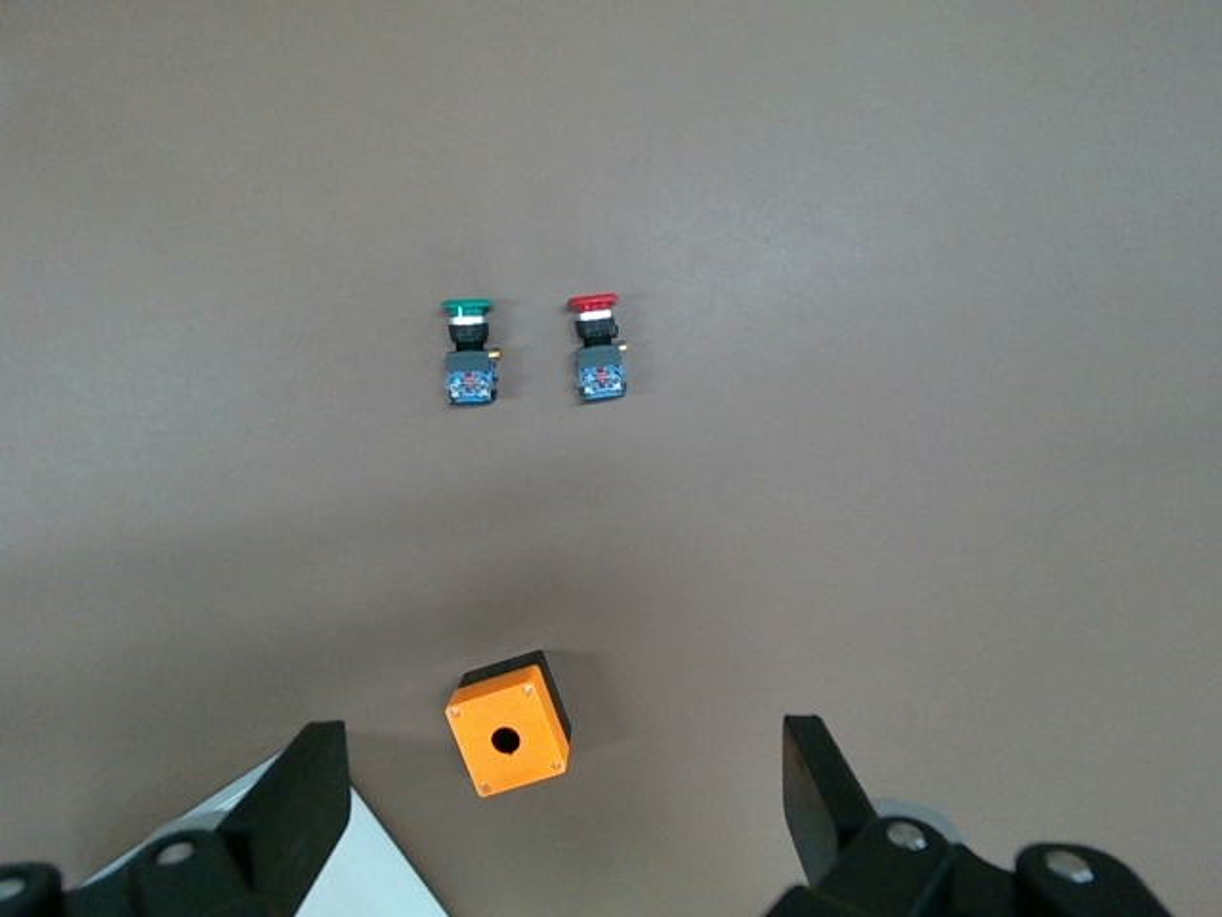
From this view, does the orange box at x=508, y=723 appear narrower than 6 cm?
No
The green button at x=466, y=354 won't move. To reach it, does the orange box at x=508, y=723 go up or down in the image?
Up
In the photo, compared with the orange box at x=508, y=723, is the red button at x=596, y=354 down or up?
Up
